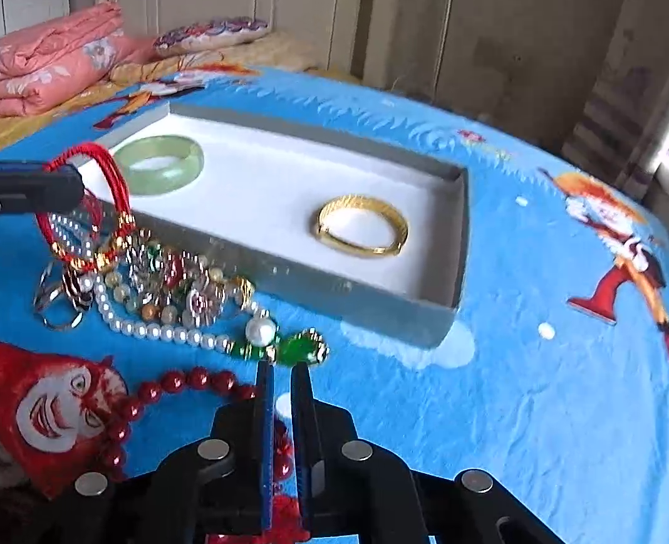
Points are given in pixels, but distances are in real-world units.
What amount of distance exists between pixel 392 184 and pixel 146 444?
0.865 ft

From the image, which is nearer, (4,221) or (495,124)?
(4,221)

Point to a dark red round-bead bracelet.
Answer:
(171,387)

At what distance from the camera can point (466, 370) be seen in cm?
19.2

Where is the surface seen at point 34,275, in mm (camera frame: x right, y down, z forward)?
(-188, 1, 190)

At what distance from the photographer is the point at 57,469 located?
0.116 metres

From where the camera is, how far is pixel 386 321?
0.634ft

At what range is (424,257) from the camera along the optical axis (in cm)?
25.1

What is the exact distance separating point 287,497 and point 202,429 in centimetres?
4.7

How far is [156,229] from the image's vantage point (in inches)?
7.88

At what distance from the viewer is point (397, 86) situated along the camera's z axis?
1.143 meters

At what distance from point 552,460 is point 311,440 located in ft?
0.495

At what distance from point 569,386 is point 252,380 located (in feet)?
0.593

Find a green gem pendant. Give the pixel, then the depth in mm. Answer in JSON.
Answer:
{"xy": [298, 349], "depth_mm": 180}

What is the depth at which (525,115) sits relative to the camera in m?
1.036

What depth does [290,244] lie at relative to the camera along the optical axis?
0.794ft

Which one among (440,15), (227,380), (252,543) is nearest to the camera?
(252,543)

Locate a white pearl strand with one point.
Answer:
(146, 330)

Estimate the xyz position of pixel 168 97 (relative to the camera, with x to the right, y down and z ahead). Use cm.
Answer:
(-21.1, -23.5, 44.1)

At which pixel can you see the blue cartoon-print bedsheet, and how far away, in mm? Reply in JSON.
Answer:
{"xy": [555, 430], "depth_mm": 169}

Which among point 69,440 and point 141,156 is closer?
point 69,440
